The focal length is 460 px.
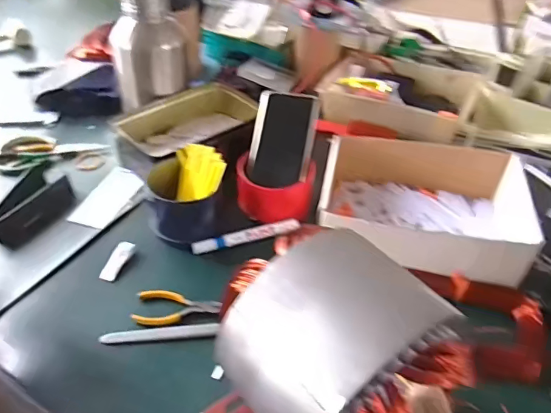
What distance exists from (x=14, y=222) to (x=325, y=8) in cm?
64.1

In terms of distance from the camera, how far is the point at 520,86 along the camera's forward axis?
814 millimetres

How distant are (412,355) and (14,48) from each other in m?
1.199

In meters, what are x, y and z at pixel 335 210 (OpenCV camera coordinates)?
(0.086, 0.006, 0.674)

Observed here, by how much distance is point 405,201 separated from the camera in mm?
671

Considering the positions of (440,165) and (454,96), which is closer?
(440,165)

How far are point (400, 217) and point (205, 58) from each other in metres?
0.607

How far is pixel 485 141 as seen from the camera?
2.674 feet

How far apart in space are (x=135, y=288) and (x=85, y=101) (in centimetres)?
46.7

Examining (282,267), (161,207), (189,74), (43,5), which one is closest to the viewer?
(282,267)

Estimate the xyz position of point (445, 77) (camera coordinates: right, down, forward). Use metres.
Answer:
(0.315, -0.237, 0.898)

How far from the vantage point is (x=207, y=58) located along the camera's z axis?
1030 millimetres

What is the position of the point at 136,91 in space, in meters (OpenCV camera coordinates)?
(-0.240, -0.196, 0.793)

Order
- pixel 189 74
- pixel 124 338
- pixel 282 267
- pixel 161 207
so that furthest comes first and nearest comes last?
pixel 189 74 > pixel 161 207 > pixel 124 338 > pixel 282 267

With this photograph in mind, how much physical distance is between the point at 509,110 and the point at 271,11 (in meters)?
0.495

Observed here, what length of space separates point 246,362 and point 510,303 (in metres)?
0.360

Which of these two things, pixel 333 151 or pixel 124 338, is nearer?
pixel 124 338

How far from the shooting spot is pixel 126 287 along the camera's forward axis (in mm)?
560

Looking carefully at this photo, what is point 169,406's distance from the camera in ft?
1.443

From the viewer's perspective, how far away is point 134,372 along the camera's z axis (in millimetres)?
472

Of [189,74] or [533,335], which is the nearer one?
[533,335]

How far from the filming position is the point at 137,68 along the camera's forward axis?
77.4 cm

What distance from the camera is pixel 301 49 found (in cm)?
94.5
